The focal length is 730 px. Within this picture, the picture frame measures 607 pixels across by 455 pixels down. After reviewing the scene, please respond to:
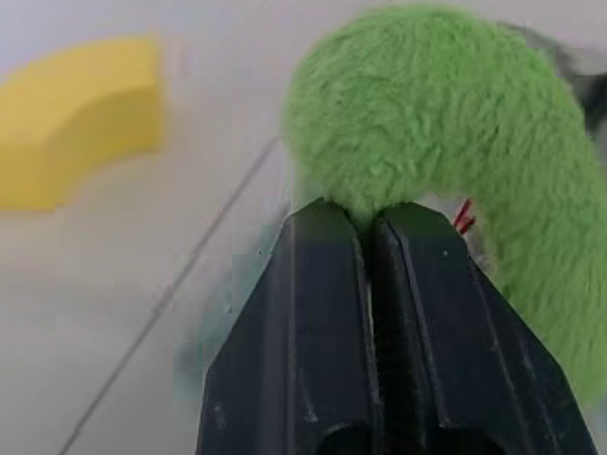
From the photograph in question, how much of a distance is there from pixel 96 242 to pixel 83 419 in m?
0.098

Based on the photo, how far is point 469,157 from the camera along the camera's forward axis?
4.03 inches

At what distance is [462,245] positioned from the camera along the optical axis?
83 mm

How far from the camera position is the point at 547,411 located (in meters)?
0.064

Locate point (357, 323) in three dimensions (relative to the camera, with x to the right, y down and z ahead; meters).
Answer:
(0.005, 0.009, 0.069)

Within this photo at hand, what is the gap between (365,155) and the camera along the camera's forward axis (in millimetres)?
95

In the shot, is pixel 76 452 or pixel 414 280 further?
pixel 76 452

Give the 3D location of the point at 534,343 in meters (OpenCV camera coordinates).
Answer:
(0.021, 0.011, 0.069)

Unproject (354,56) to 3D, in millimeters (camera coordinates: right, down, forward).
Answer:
(7, -23, 95)

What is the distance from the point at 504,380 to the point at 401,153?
0.039 meters

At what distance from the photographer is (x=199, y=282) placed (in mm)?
361

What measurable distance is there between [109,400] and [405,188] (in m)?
0.251

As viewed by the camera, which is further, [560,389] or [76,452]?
[76,452]

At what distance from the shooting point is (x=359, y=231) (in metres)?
0.096

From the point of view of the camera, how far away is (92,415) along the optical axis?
0.310 meters

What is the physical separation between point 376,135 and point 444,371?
1.53 inches

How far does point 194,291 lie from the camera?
35.7 cm

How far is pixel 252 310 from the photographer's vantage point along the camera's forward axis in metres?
0.073

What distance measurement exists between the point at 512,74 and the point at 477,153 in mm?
13

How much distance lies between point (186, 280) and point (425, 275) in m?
0.294
